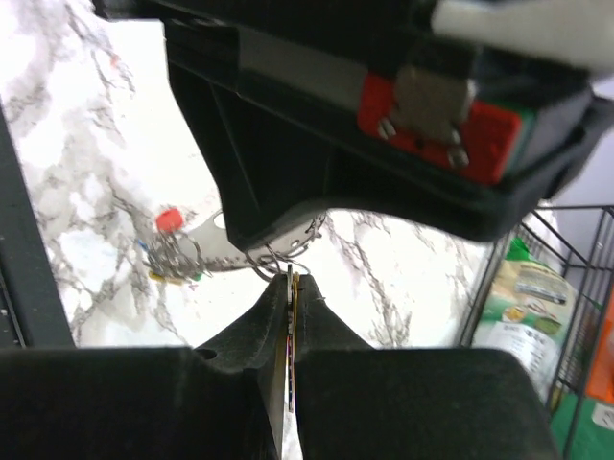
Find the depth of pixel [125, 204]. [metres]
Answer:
0.342 metres from the camera.
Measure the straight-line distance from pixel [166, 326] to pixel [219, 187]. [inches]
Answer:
It's about 10.4 inches.
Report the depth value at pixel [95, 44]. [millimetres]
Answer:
It's roughly 331 millimetres from the lens.
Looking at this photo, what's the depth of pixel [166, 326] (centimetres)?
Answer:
Roughly 35.8 centimetres from the viewpoint.
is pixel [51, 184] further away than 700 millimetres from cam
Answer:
no
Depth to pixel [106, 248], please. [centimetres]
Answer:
About 33.5 centimetres.
